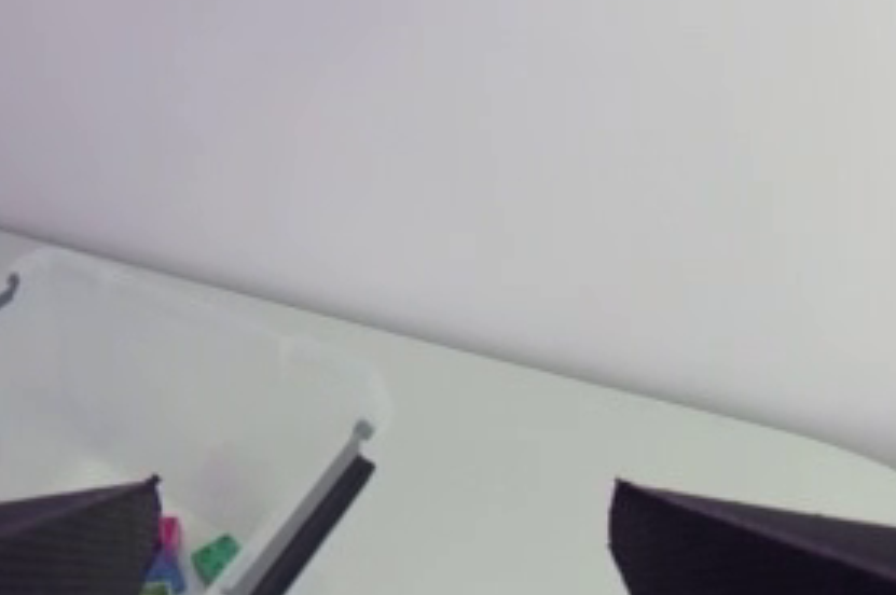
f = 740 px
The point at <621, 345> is 3.9 cm above the work surface.
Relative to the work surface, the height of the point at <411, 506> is 0.0 cm.
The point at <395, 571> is 0.0 cm above the work surface.
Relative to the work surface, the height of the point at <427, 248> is 9.5 cm.
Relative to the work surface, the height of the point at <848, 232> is 19.8 cm.
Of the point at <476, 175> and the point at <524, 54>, the point at <524, 54> is higher.
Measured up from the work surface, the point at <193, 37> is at 26.4 cm.
